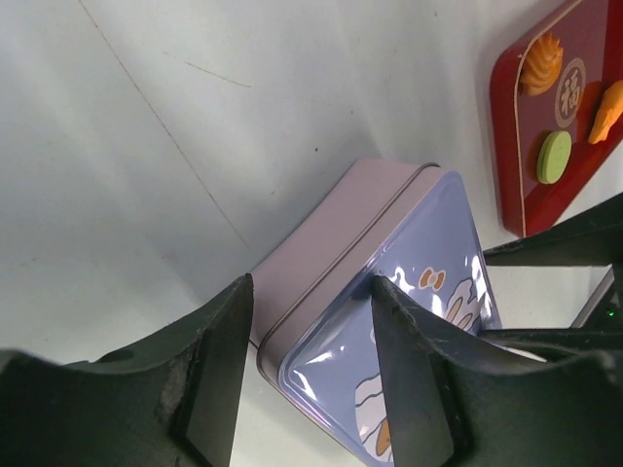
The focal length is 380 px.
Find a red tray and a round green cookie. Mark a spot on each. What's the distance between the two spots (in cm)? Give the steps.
Red tray: pixel (587, 26), depth ≈ 31.0 cm
Round green cookie: pixel (555, 155), depth ≈ 31.4 cm
Difference across the image ≈ 10.7 cm
Depth difference = 31.4 - 31.0 = 0.4 cm
Total distance = √(difference across the image² + depth difference²) = √(10.7² + 0.4²) = 10.7 cm
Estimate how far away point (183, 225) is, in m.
0.145
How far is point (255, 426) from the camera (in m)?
0.200
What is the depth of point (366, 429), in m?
0.171
